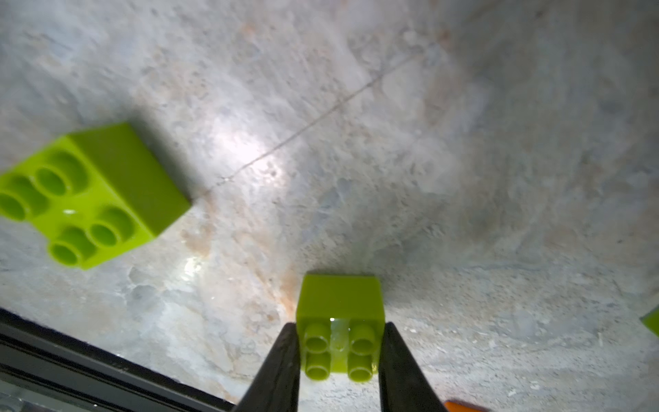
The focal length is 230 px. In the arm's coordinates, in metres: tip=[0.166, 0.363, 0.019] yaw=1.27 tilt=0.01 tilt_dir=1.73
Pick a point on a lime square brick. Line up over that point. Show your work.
Lime square brick: pixel (340, 299)
Spot straight below the gripper: (337, 335)
Gap right in the picture ≈ 0.001 m
Gap up in the picture ≈ 0.019 m
Picture right, in the arm's axes = (cos(yaw), sin(yaw)) = (cos(1.27), sin(1.27)) = (0.296, 0.955)
Picture up, in the arm's axes = (-sin(yaw), cos(yaw)) = (-0.955, 0.296)
Move = gap right * picture right + gap up * picture up = 0.001 * (0.296, 0.955) + 0.019 * (-0.955, 0.296) = (-0.018, 0.007) m
New position = tip + move = (0.166, 0.363) + (-0.018, 0.007) = (0.148, 0.370) m
Distance to move = sqrt((-0.018)^2 + 0.007^2) = 0.019 m
Lined up already (within 0.02 m)? 0.019 < 0.02, so yes
